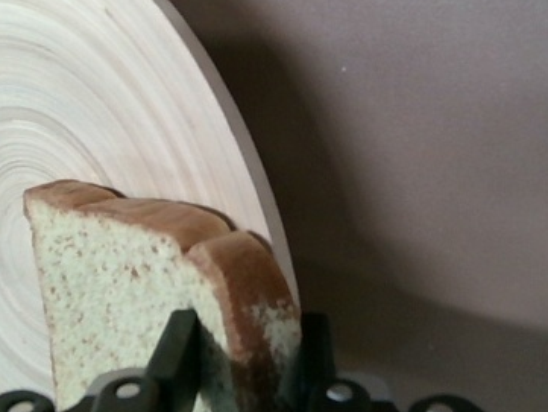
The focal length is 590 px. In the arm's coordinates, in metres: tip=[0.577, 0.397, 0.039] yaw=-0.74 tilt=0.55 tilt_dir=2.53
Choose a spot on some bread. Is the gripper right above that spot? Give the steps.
Bread: at (120, 260)
Spot straight below the gripper: (252, 347)
Offset right in the image ≈ -0.052 m
Offset up in the image ≈ 0.014 m
Image right, in the arm's axes = (cos(yaw), sin(yaw)) = (cos(-0.74), sin(-0.74)) = (0.738, -0.674)
Image up, in the arm's axes = (-sin(yaw), cos(yaw)) = (0.674, 0.738)
Move = offset right × image right + offset up × image up = -0.052 × (0.738, -0.674) + 0.014 × (0.674, 0.738) = (-0.029, 0.045) m
New position = tip + move = (0.577, 0.397) + (-0.029, 0.045) = (0.548, 0.442) m
Length of the move = √((-0.029)² + 0.045²) = 0.054 m
Lined up (within 0.02 m)? 0.054 ≥ 0.02, so no
